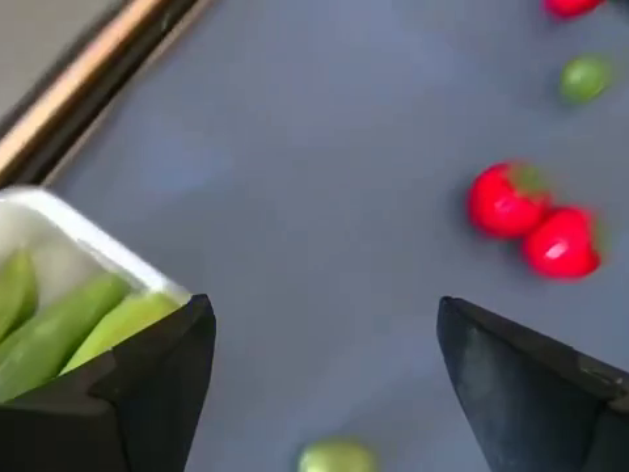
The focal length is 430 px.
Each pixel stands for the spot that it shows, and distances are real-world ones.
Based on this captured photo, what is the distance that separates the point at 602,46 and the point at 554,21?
0.237 ft

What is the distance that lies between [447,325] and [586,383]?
0.127 feet

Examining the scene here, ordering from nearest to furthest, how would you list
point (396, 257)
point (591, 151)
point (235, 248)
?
point (235, 248), point (396, 257), point (591, 151)

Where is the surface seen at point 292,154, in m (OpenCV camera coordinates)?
(-0.020, -0.073, 0.377)

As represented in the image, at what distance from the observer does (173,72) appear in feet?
1.183

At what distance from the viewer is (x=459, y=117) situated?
0.448 metres

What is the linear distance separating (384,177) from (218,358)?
21.8cm

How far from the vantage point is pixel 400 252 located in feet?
1.269

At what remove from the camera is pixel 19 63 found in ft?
1.048

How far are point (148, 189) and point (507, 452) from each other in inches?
12.23

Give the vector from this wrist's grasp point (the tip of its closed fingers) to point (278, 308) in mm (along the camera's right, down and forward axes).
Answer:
(-33, 38, 230)

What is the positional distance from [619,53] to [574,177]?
213 millimetres

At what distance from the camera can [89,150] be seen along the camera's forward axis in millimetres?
323

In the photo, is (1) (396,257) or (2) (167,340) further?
(1) (396,257)

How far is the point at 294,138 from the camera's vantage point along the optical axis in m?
0.382

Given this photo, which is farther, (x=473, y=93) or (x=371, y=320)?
(x=473, y=93)

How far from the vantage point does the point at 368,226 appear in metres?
0.383

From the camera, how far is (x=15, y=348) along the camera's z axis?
22.3 centimetres

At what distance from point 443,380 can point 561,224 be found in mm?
170

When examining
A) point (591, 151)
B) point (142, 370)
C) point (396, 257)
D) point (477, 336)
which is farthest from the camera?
point (591, 151)

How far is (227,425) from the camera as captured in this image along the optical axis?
12.07 inches

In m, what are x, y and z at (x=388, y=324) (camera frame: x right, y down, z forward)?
(0.063, 0.076, 0.366)

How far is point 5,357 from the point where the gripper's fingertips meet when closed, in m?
0.211

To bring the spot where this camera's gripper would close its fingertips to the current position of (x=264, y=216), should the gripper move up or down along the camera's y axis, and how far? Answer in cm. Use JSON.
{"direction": "up", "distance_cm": 3.6}

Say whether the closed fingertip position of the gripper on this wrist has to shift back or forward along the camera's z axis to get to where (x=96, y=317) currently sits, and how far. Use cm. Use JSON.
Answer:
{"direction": "forward", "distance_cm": 13.2}

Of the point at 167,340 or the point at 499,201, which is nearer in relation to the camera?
the point at 167,340

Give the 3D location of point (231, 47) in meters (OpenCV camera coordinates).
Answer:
(-0.076, -0.172, 0.385)
